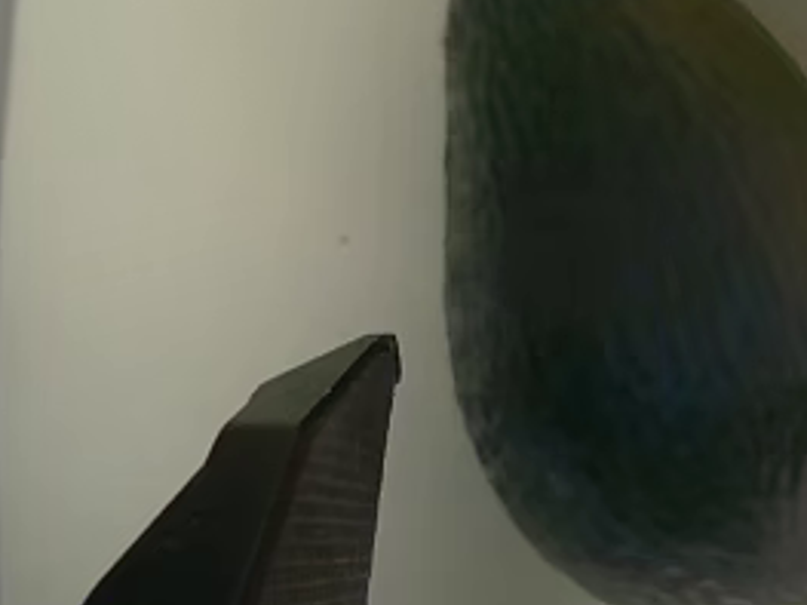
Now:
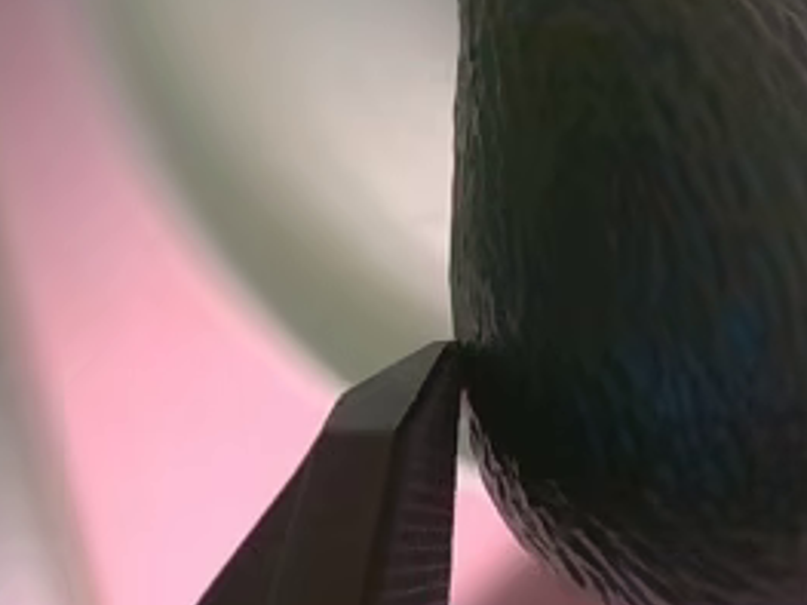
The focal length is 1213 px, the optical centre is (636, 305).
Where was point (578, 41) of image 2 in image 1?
moved
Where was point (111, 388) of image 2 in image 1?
out of view
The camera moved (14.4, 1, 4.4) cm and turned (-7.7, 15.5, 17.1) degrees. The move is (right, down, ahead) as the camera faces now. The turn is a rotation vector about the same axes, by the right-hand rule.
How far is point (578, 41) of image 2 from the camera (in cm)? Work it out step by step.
In image 1: it moved, so can't triangulate
Depth ≈ 11.6 cm
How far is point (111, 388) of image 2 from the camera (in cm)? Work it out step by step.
In image 1: out of view, so can't triangulate
Depth ≈ 17.5 cm
